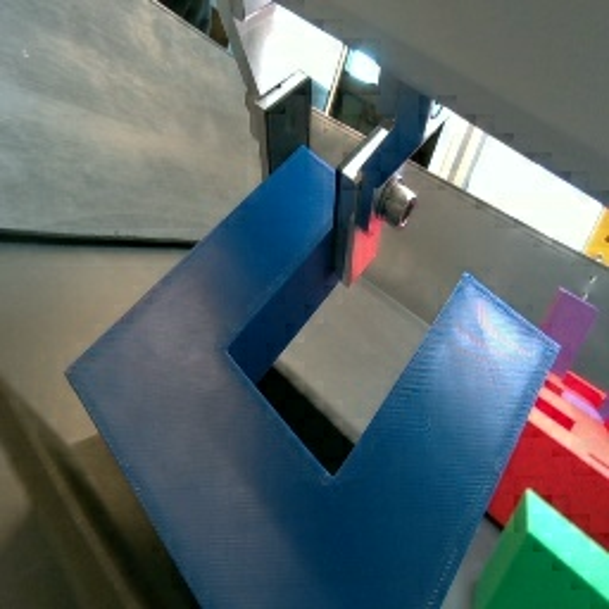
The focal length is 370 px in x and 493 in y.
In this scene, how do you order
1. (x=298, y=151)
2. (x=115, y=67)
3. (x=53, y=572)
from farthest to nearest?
(x=115, y=67)
(x=298, y=151)
(x=53, y=572)

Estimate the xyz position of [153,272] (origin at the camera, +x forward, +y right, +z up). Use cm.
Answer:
(28.5, -11.1, 1.8)

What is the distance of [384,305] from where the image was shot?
49.9 cm

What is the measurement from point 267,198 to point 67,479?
127 millimetres

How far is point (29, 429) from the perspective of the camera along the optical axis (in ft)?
0.458

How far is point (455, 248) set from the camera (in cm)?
51.0

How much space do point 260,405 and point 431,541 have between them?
0.228 feet

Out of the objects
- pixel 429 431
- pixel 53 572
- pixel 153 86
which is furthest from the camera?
pixel 153 86

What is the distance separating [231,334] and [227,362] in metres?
0.011

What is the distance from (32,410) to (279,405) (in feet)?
0.325

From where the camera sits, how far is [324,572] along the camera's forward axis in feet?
0.388

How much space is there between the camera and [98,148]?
0.946 feet

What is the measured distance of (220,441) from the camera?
0.138 meters

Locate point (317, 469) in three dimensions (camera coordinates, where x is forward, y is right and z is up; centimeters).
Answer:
(13.4, 0.7, -4.5)

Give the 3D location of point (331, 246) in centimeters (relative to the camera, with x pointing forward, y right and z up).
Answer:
(19.3, 1.8, 2.2)

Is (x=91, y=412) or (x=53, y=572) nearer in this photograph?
(x=53, y=572)

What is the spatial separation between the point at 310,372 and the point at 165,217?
0.169 m

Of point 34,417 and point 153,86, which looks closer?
point 34,417

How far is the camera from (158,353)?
0.155 m

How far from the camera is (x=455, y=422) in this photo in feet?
0.456

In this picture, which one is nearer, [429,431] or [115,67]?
[429,431]

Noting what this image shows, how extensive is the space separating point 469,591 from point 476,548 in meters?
0.031

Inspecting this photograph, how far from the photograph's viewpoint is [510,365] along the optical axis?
0.490 feet
